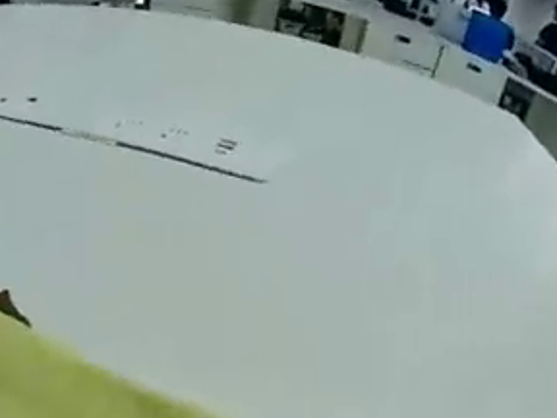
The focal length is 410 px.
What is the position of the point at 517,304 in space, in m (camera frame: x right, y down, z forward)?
(0.176, 0.063, 0.254)

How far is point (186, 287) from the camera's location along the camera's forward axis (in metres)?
0.199

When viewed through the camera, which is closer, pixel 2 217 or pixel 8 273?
pixel 8 273

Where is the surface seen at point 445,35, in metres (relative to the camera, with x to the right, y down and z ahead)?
(1.110, -1.103, 2.307)

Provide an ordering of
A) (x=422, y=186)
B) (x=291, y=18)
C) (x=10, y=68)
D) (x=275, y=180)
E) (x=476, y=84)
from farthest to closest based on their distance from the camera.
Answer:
(x=291, y=18) > (x=476, y=84) > (x=10, y=68) > (x=422, y=186) > (x=275, y=180)

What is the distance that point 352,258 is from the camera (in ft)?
0.823

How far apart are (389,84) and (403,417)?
0.590 metres

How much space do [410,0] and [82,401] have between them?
18.936ft

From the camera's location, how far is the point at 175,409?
13.6 cm

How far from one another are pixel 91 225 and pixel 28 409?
0.402 feet

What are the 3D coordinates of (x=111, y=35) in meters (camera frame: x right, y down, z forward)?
(-0.264, -0.295, 0.593)

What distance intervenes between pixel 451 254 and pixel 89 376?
25.1 centimetres

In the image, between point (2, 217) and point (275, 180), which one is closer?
point (2, 217)

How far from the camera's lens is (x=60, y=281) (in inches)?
7.08

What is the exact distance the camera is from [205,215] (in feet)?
0.826

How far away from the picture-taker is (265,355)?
17.8cm

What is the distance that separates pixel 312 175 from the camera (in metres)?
0.326

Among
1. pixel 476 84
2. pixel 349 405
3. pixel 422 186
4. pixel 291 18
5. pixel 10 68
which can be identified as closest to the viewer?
pixel 349 405

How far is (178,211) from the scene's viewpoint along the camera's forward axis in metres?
0.248

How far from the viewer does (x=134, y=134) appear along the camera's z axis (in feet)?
1.042

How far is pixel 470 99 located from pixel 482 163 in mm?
372

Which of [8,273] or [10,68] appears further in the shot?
[10,68]

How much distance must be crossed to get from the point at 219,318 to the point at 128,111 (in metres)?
0.246
